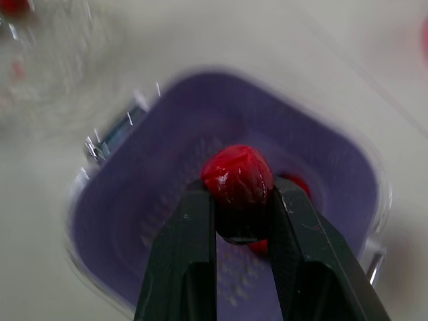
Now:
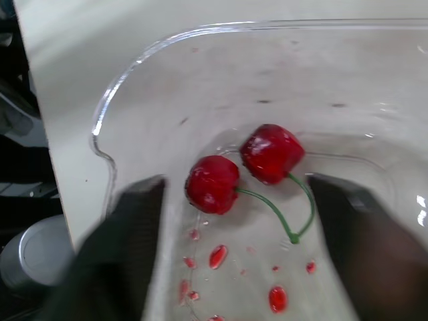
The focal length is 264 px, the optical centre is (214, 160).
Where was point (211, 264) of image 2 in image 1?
out of view
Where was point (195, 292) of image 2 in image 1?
out of view
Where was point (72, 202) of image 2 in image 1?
out of view
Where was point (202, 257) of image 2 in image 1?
out of view
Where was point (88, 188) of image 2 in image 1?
out of view
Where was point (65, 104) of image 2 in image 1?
out of view
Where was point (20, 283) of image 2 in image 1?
out of view
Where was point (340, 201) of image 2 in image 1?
on the gripper
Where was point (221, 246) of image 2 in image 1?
out of view
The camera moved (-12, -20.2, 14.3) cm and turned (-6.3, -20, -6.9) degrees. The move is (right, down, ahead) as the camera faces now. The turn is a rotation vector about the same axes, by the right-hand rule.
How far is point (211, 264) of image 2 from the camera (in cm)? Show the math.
In image 1: out of view, so can't triangulate
Estimated depth ≈ 13.9 cm
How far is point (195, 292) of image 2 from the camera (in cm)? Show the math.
In image 1: out of view, so can't triangulate
Estimated depth ≈ 13.9 cm
